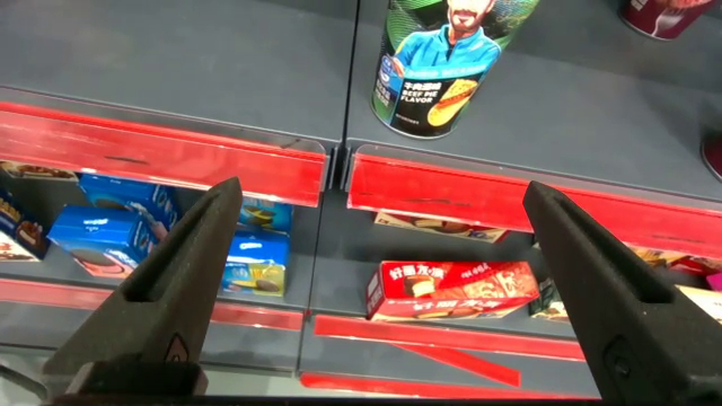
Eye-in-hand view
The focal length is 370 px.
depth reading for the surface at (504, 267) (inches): 21.4
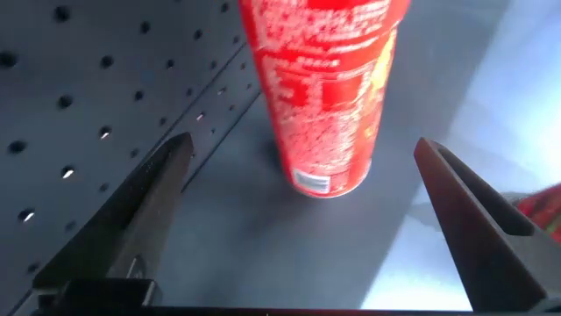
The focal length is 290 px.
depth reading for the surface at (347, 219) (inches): 8.0
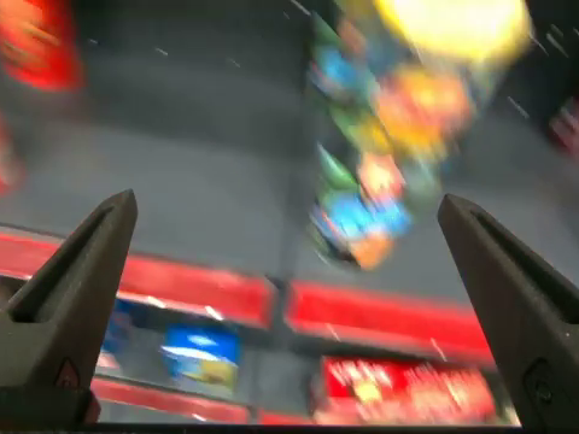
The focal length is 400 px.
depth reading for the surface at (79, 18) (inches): 18.7
